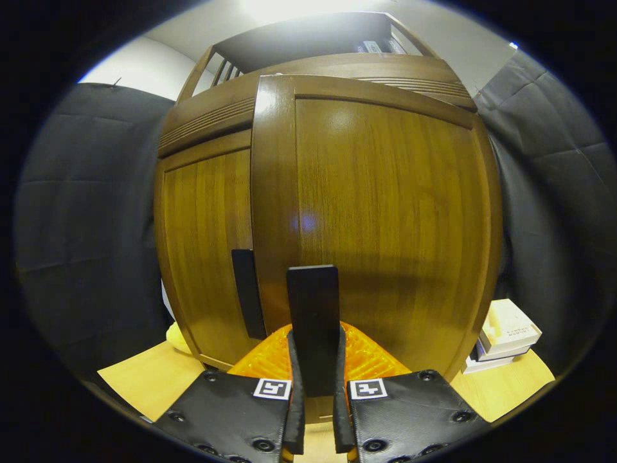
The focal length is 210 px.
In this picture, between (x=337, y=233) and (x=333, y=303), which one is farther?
(x=337, y=233)

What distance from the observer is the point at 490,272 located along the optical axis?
0.527 ft

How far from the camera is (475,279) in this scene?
16.3 cm

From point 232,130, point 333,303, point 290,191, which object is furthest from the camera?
point 232,130

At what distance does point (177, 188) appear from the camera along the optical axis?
304mm

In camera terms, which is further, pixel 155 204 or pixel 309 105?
pixel 155 204

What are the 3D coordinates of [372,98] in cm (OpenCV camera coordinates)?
(5.1, -12.7, 13.4)

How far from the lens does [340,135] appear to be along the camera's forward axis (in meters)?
0.14

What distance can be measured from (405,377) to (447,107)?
9.21 inches

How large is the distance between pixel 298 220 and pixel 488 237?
19.4cm

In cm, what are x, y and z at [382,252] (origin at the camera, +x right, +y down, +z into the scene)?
(5.8, 1.9, 15.6)

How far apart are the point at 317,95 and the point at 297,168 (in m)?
0.08

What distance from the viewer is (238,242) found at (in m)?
0.27

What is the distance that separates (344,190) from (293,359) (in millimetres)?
129

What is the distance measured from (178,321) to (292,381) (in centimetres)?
42.0

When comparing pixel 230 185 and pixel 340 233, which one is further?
pixel 230 185

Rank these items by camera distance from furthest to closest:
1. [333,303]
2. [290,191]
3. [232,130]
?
[232,130] → [290,191] → [333,303]

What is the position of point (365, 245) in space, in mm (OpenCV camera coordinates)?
(44, 12, 155)

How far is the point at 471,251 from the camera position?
0.16 metres

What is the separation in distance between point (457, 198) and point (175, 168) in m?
0.41

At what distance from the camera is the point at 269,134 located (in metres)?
0.14

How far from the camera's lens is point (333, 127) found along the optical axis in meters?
0.14

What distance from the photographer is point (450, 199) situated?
5.87 inches
